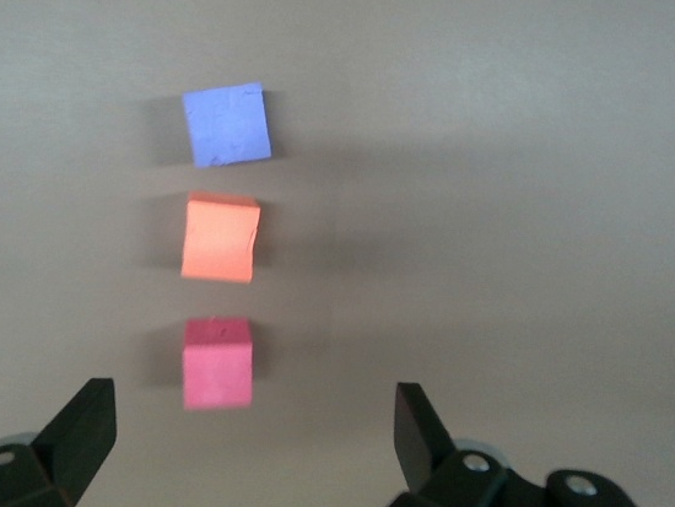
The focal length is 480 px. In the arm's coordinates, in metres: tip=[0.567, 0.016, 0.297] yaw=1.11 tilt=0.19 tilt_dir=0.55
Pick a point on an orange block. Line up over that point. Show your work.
Orange block: pixel (221, 219)
Going straight down, the gripper lands at: (226, 250)
Gap right in the image ≈ -0.003 m
Gap up in the image ≈ 0.027 m
Image right, in the arm's axes = (cos(yaw), sin(yaw)) = (cos(1.11), sin(1.11)) = (0.445, 0.896)
Image up, in the arm's axes = (-sin(yaw), cos(yaw)) = (-0.896, 0.445)
Move = gap right * image right + gap up * image up = -0.003 * (0.445, 0.896) + 0.027 * (-0.896, 0.445) = (-0.026, 0.009) m
Goal = tip + move = (0.567, 0.016) + (-0.026, 0.009) = (0.541, 0.025) m
Length of the move = sqrt((-0.026)^2 + 0.009^2) = 0.028 m
Lined up already (within 0.02 m)? 0.028 >= 0.02, so no
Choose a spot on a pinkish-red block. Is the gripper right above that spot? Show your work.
Pinkish-red block: pixel (217, 344)
Going straight down, the gripper lands at: (226, 250)
Gap right in the image ≈ -0.012 m
Gap up in the image ≈ -0.086 m
Image right, in the arm's axes = (cos(yaw), sin(yaw)) = (cos(1.11), sin(1.11)) = (0.445, 0.896)
Image up, in the arm's axes = (-sin(yaw), cos(yaw)) = (-0.896, 0.445)
Move = gap right * image right + gap up * image up = -0.012 * (0.445, 0.896) + (-0.086) * (-0.896, 0.445) = (0.072, -0.049) m
Goal = tip + move = (0.567, 0.016) + (0.072, -0.049) = (0.639, -0.033) m
Length of the move = sqrt(0.072^2 + (-0.049)^2) = 0.087 m
Lined up (within 0.02 m)? 0.087 >= 0.02, so no
